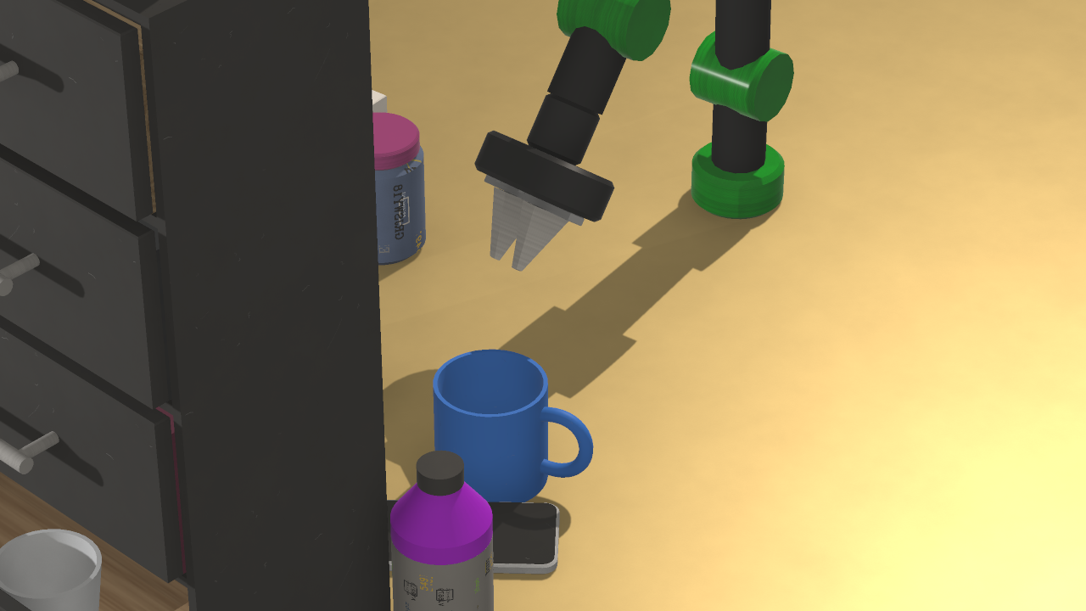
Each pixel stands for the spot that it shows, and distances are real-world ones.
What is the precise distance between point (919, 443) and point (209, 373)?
24.19 inches

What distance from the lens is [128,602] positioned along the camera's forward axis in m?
2.095

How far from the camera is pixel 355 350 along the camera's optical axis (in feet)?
6.357

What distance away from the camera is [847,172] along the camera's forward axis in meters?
2.545

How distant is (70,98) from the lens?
1758 mm

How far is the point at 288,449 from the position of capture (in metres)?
1.927

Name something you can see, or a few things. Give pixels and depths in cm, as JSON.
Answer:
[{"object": "mug", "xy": [502, 424], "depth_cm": 215.2}]

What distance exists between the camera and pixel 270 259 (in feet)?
6.052

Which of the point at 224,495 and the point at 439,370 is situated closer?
the point at 224,495

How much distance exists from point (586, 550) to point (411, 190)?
377 millimetres

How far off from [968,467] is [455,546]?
416mm

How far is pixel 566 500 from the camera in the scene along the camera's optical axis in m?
2.200

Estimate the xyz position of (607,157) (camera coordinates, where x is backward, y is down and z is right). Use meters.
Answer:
(-2.564, -0.118, 0.052)

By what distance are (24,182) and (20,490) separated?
1.324 feet

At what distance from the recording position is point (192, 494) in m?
1.877

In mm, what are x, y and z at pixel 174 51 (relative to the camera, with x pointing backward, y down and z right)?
(-1717, -136, -197)

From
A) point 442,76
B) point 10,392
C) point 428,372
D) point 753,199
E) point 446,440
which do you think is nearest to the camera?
point 10,392

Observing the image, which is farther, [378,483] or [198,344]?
[378,483]
